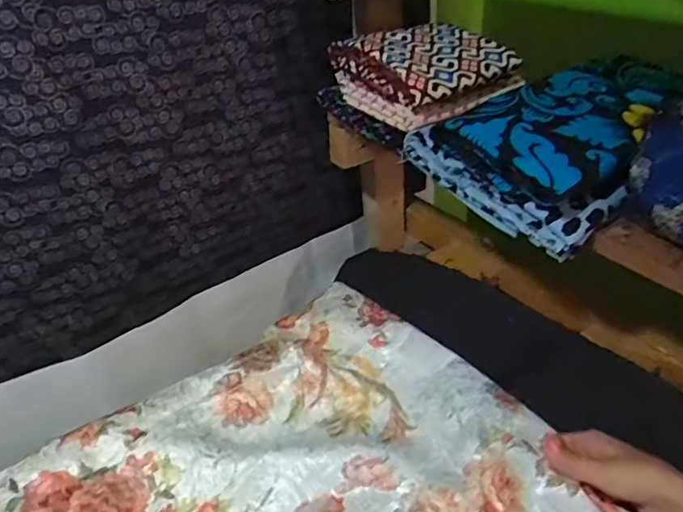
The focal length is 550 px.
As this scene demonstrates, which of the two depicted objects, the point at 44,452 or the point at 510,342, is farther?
the point at 510,342

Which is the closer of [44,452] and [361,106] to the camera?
[44,452]

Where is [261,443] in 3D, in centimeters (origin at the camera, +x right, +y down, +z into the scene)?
(-8.1, 19.1, 56.8)

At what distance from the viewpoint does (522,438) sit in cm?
50.1

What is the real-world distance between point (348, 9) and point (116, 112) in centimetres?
32.0

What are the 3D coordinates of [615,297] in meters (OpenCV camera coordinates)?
(0.316, 0.048, 0.634)

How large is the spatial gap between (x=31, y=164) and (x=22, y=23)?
0.478 ft

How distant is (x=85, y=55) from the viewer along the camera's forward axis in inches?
23.02

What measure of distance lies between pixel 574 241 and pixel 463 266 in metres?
0.329

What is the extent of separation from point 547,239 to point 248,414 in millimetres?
360

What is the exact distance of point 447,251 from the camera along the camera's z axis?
81.4 cm

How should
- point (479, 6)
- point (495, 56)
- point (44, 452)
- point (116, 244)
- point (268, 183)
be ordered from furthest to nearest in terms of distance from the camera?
point (479, 6) → point (268, 183) → point (116, 244) → point (495, 56) → point (44, 452)

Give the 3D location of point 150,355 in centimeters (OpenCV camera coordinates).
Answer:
(-29.7, 15.4, 86.4)

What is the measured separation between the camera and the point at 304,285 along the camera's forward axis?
0.939 meters

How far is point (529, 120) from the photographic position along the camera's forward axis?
0.500m

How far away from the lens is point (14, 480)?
52.0 cm

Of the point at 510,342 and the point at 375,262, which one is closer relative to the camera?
the point at 510,342

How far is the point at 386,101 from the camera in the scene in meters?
0.604

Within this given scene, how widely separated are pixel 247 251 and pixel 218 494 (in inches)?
15.24

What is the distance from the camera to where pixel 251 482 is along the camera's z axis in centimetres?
53.9

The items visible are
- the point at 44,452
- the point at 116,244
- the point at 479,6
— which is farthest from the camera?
the point at 479,6

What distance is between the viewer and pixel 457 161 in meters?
0.520

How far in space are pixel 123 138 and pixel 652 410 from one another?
26.46 inches
